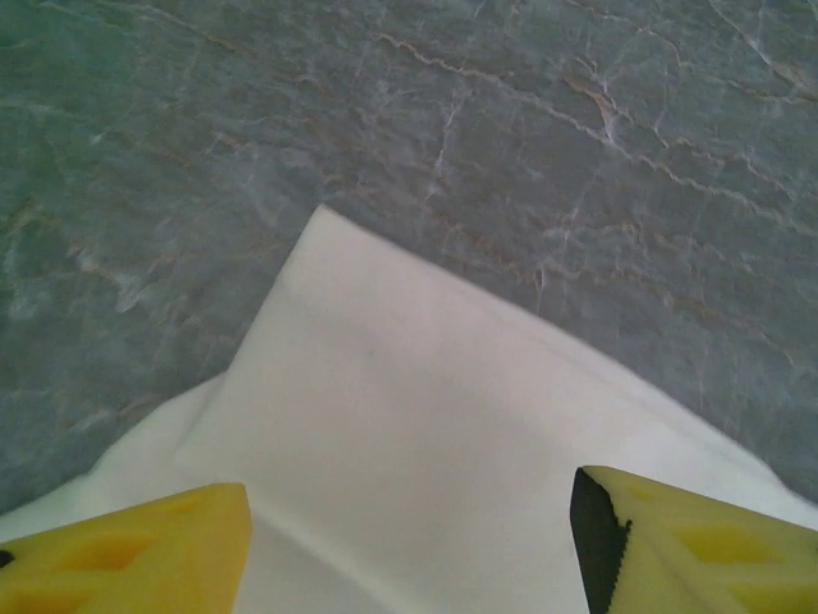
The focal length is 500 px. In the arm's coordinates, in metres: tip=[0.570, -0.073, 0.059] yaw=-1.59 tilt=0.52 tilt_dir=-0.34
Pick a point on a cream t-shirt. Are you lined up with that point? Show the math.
Cream t-shirt: pixel (385, 409)
Spot straight below the gripper: (385, 446)
Error right in the image: about 0.001 m
Error up in the image: about 0.009 m
Image right, in the arm's axes = (cos(yaw), sin(yaw)) = (cos(-1.59), sin(-1.59)) = (-0.019, -1.000)
Image up, in the arm's axes = (-sin(yaw), cos(yaw)) = (1.000, -0.019)
Move = error right * image right + error up * image up = 0.001 * (-0.019, -1.000) + 0.009 * (1.000, -0.019) = (0.009, -0.001) m
Goal = tip + move = (0.570, -0.073) + (0.009, -0.001) = (0.579, -0.074) m
Length of the move = sqrt(0.009^2 + (-0.001)^2) = 0.009 m
Lined up (within 0.02 m)? 0.009 < 0.02, so yes
